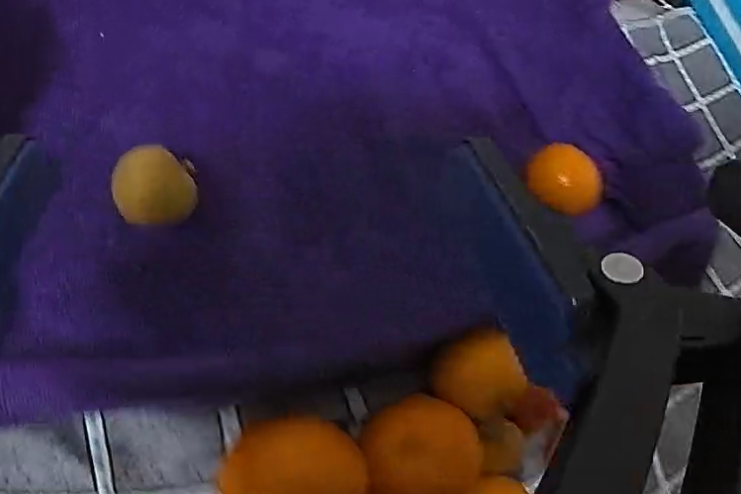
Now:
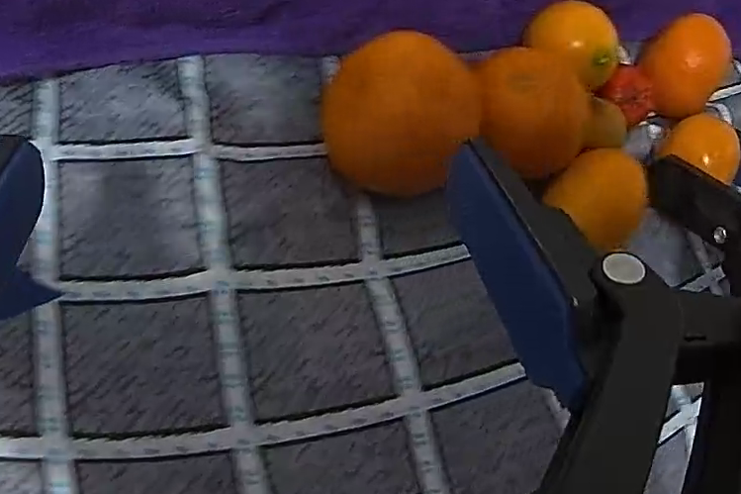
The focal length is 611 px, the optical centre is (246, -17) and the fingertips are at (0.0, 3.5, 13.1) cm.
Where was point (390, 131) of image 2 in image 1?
out of view
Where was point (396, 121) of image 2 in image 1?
out of view
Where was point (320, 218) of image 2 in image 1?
out of view
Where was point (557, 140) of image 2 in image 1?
[442, 493]
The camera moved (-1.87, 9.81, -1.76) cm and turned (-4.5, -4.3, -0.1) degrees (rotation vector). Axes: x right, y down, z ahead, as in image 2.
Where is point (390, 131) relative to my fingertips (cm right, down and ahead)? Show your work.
Same point in image 1: out of view, so can't triangulate
Depth ~ 14.0 cm
Right of the camera = (x - centre x) * depth / focal length = (390 - 246) * 14.0 / 611 = 3.3 cm
Down from the camera = (y - centre y) * depth / focal length = (131 - (-17)) * 14.0 / 611 = 3.4 cm
Offset = (right, down, depth) - fingertips = (3.3, 3.4, 14.0) - (0.0, 3.5, 13.1) = (3.3, -0.1, 0.9) cm
Would closing now pinch that exact spot? maybe
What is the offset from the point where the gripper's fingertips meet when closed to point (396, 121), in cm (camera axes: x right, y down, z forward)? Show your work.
Same point in image 1: out of view, so can't triangulate
Depth ~ 14.0 cm
Right of the camera ~ 3.6 cm
Down from the camera ~ 3.3 cm
Offset = (right, down, depth) - fingertips = (3.6, 3.3, 14.0) - (0.0, 3.5, 13.1) = (3.6, -0.2, 0.9) cm
Would closing now pinch that exact spot? maybe
